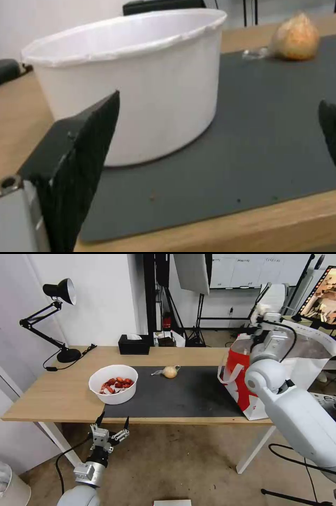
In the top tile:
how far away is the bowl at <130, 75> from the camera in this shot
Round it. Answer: about 22 cm
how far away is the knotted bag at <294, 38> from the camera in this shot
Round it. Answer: about 42 cm
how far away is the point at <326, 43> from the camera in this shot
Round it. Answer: about 49 cm
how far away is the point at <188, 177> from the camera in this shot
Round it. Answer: about 23 cm
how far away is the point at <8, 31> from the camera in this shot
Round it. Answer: about 80 cm
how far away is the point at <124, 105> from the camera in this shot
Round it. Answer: about 23 cm
